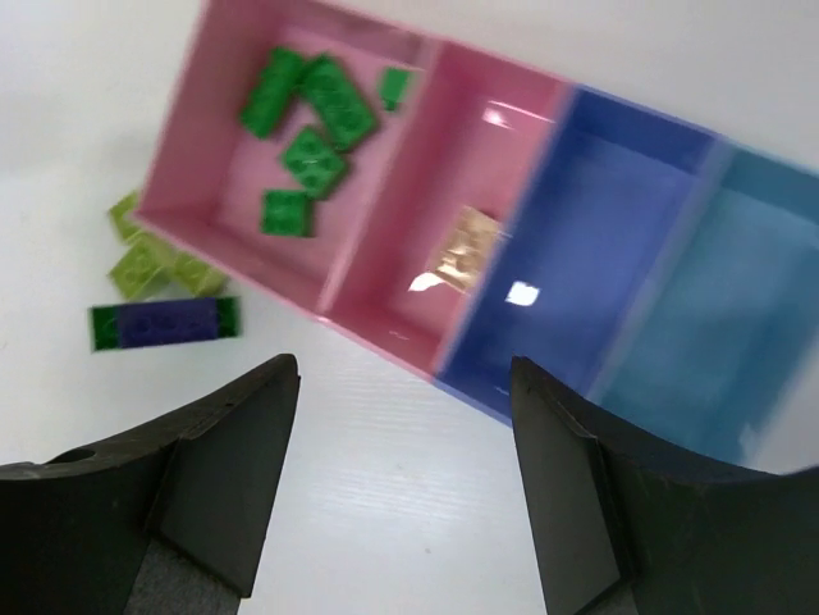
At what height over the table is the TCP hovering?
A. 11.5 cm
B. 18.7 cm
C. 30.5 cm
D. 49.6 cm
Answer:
B
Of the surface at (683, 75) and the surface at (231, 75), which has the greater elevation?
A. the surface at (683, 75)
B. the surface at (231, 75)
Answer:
B
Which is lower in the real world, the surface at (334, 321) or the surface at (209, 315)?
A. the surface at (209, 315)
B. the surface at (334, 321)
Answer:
A
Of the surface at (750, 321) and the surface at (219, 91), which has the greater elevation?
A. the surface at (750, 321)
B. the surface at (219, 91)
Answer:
B
